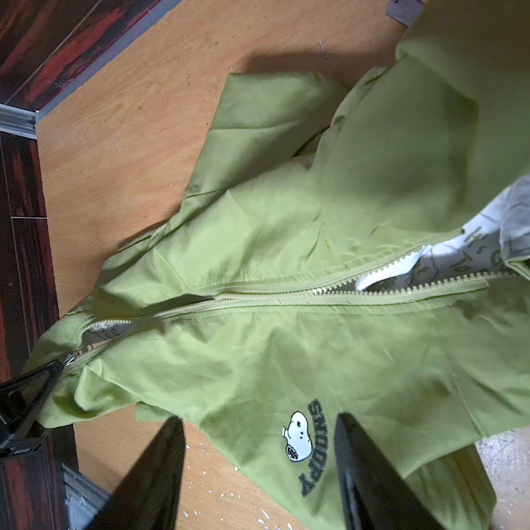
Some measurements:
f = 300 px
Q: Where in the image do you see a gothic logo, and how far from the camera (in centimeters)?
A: I can't answer that: there isn't a gothic logo in the photo.
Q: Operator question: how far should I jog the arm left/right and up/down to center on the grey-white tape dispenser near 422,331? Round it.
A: I can't spot any grey-white tape dispenser.
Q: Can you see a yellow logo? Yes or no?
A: no
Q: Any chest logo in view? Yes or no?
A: yes
